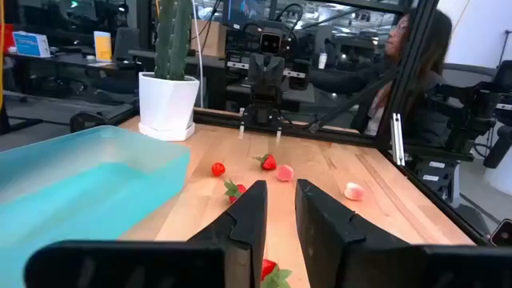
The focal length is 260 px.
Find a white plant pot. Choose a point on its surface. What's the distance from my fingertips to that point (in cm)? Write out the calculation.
Where the fingertips would meet: pixel (282, 192), depth ~ 11.0 cm
White plant pot: pixel (168, 96), depth ~ 55.8 cm
Ahead = object depth - fingertip depth = 55.8 - 11.0 = 44.8 cm
Right of the fingertips ~ -20.4 cm
Down from the fingertips ~ -12.8 cm
Straight-line distance = sqrt(ahead**2 + right**2 + down**2) = sqrt(44.8**2 + (-20.4)**2 + (-12.8)**2) = 50.9 cm
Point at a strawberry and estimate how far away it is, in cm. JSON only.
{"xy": [267, 160], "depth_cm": 53.4}
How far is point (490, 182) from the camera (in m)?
2.948
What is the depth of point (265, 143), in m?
0.688
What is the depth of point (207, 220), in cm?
36.6
